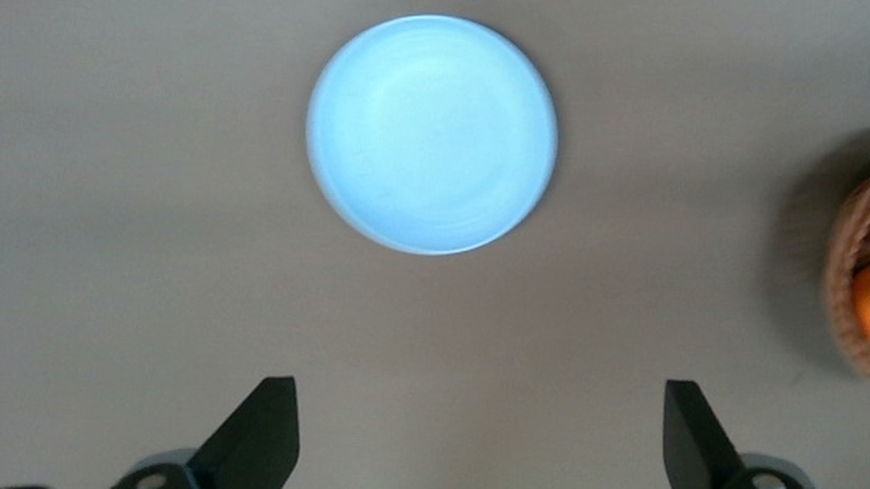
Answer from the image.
The light blue plate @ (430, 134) sideways from the fingers: how far? No need to be exact.
left: 7 cm
How far is the light blue plate beyond where the jaws currently end, along the gripper axis? No need to be exact.
around 37 cm
The brown wicker basket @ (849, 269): still ahead of the fingertips after they advance 50 cm in the direction they face? Yes or no?
no
I'm aiming for the brown wicker basket: left or right from here?
right
